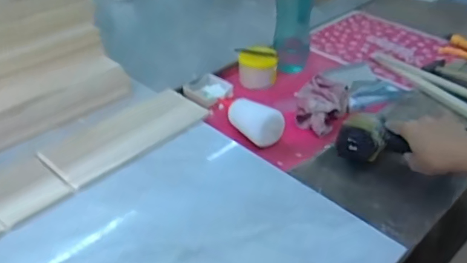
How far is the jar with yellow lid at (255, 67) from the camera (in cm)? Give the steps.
Edge pixels: (258, 45), (258, 89)
Actual size ~ 9.0 cm
Apparent size = 89 - 45 = 44 px
Focal length ~ 460 px
Distance = focal length * actual size / apparent size = 460 * 9.0 / 44 = 94.1 cm
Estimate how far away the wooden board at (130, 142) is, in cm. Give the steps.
Edge pixels: (53, 172), (194, 102)
Actual size ~ 26.6 cm
Apparent size = sqrt((194 - 53)**2 + (172 - 102)**2) = 157 px
Distance = focal length * actual size / apparent size = 460 * 26.6 / 157 = 77.9 cm
